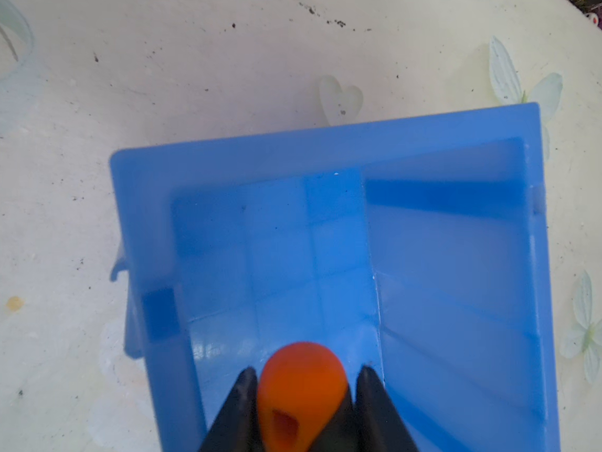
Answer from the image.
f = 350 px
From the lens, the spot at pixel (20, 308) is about 0.168 m away.
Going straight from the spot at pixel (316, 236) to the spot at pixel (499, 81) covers 0.208 m.
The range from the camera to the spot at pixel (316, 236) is 0.224 m.
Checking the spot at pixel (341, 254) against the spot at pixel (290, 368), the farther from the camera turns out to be the spot at pixel (341, 254).
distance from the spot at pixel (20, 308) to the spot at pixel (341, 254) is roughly 0.168 m
